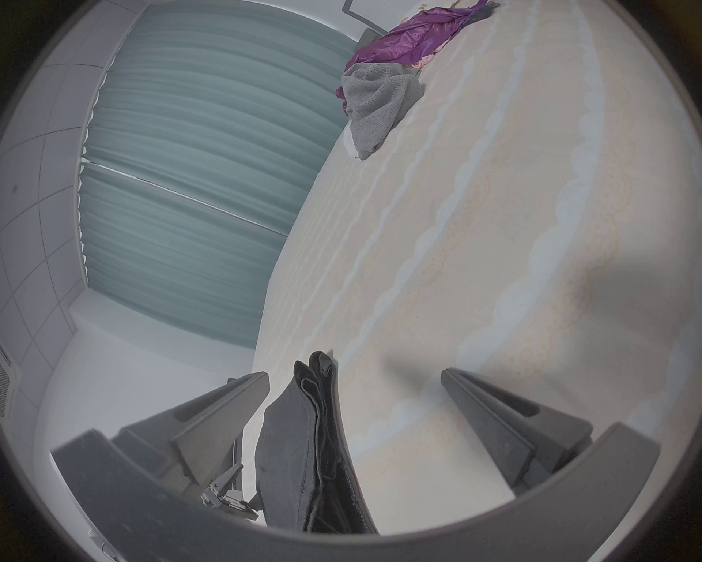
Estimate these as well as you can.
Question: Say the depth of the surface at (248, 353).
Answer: 2.159 meters

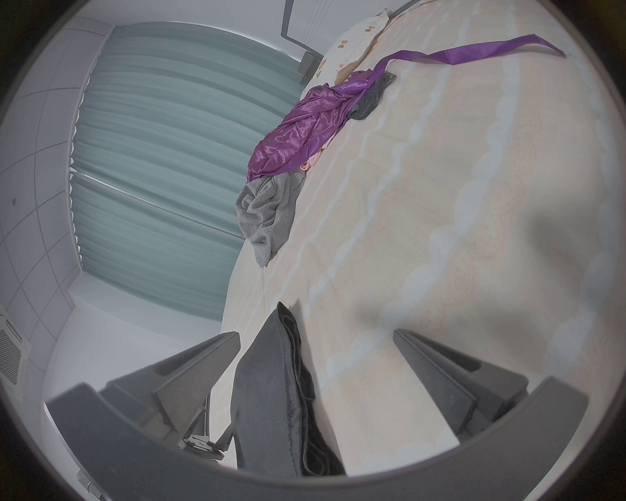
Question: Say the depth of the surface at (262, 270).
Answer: 0.416 meters

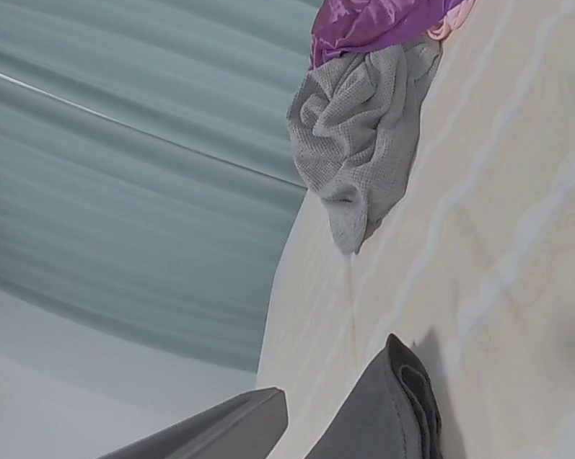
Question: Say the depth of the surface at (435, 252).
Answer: 0.215 meters

